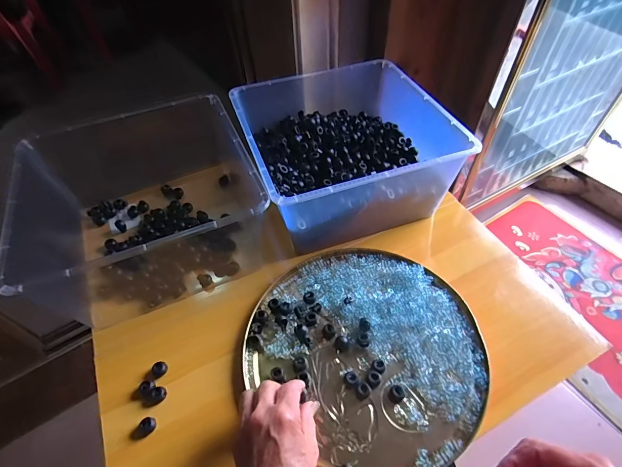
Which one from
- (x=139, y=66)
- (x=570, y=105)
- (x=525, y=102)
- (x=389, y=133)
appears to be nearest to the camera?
(x=389, y=133)

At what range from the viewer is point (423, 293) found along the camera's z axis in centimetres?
47.7

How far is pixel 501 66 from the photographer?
2.329 feet

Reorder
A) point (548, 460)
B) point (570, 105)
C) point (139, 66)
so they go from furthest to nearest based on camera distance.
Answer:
point (139, 66) → point (570, 105) → point (548, 460)

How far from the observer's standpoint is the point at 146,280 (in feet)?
1.681

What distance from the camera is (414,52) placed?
0.692m

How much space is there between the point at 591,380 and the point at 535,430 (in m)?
0.195

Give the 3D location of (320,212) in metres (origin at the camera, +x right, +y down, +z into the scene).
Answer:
(0.013, -0.029, 0.496)

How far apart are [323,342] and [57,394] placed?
3.321 feet

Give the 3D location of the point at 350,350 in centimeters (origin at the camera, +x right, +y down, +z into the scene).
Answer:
(5.1, 14.9, 44.2)

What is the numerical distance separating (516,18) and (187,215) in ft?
2.258

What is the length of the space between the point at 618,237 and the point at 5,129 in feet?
8.514

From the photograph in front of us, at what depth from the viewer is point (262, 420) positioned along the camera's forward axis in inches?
12.38

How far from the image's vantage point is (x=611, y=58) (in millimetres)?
932

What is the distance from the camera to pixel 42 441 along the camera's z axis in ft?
3.291

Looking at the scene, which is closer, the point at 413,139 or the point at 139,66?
the point at 413,139

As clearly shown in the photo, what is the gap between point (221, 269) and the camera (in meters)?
0.531

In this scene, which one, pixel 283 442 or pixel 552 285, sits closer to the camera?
pixel 283 442

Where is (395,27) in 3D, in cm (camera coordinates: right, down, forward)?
(15.2, -36.8, 64.1)

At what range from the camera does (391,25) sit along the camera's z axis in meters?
0.636

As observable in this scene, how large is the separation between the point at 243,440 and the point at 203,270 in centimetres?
26.6

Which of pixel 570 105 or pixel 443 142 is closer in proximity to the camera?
pixel 443 142

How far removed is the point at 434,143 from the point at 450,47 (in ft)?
0.937
